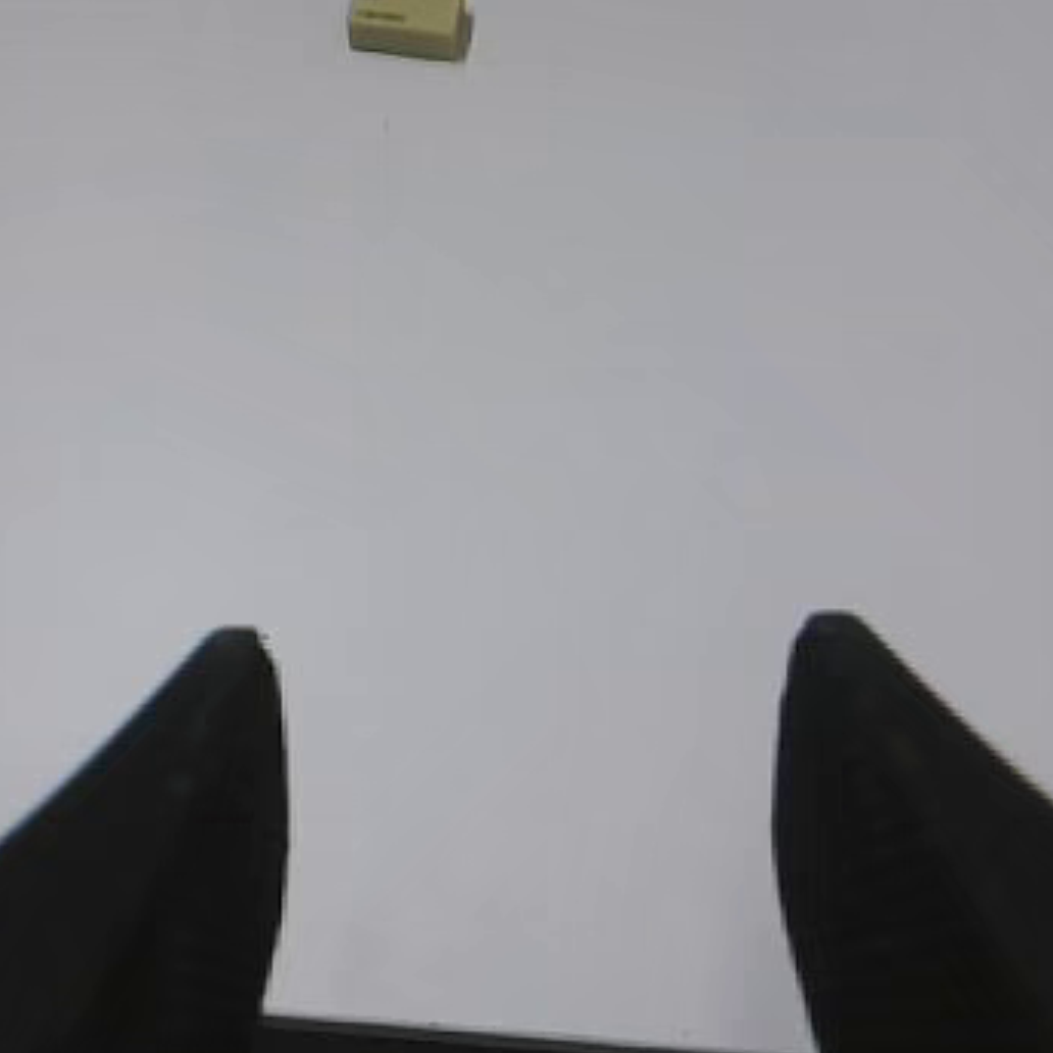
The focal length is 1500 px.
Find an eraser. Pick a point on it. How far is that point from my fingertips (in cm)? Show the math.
Where the fingertips would meet: pixel (540, 738), depth ≈ 12.1 cm
Eraser: pixel (408, 19), depth ≈ 43.4 cm
Forward = object depth − fingertip depth = 43.4 − 12.1 = 31.3 cm
Right of the fingertips ≈ -4.1 cm
Down from the fingertips ≈ -14.2 cm
Distance = √(forward² + right² + down²) = √(31.3² + (-4.1)² + (-14.2)²) = 34.6 cm
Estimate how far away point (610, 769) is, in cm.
33.3
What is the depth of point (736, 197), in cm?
41.5
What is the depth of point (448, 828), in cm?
32.6
